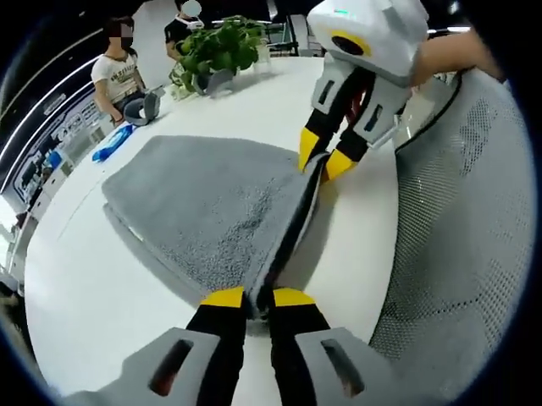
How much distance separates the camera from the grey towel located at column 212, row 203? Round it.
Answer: That's 18cm.
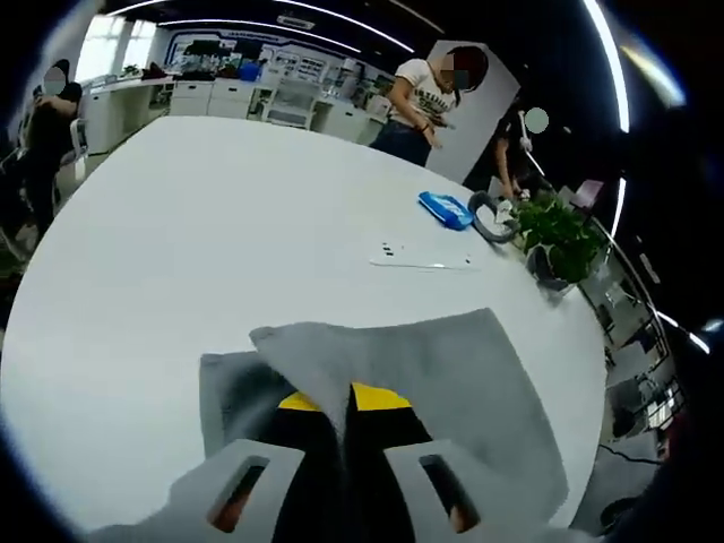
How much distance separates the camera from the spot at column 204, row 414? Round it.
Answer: That's 11cm.
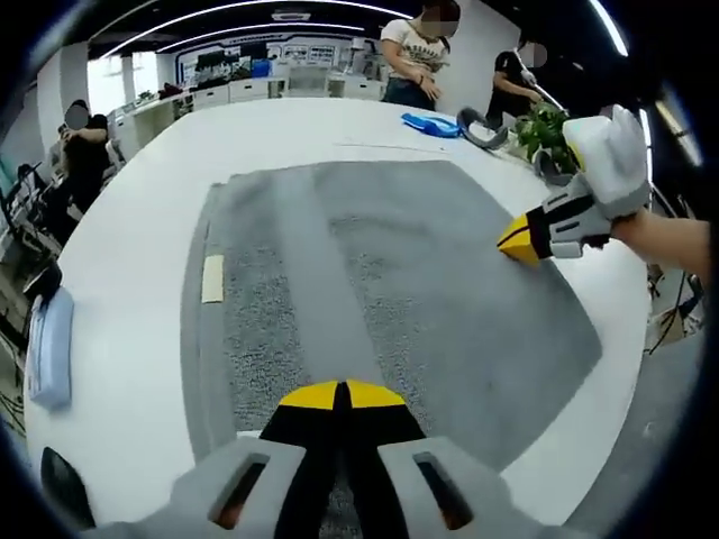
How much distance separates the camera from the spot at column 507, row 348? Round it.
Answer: That's 14cm.
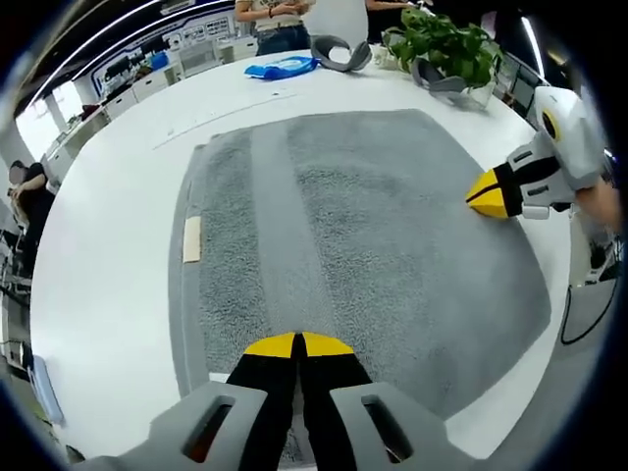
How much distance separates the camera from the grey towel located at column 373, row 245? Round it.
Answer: That's 14cm.
